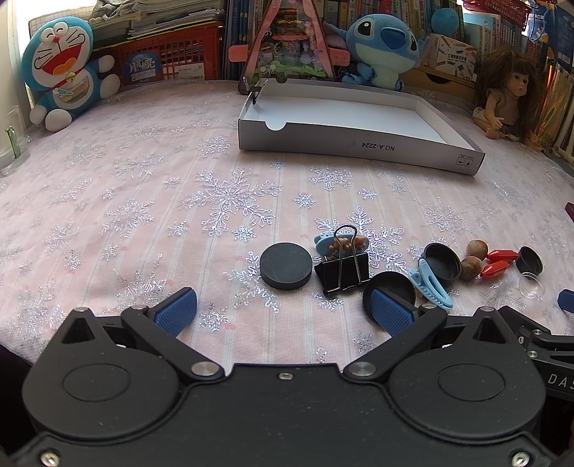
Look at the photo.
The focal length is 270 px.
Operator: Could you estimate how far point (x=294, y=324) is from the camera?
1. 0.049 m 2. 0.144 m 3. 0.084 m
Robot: 2
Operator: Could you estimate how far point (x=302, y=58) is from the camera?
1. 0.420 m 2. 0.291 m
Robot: 1
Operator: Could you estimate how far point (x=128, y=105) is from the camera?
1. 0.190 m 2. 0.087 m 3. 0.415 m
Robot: 3
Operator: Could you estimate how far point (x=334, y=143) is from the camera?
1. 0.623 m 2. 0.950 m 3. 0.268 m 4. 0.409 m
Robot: 3
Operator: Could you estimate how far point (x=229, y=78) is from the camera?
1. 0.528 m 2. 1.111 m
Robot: 1
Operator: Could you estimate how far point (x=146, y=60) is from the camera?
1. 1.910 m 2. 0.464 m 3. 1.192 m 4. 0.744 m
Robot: 2
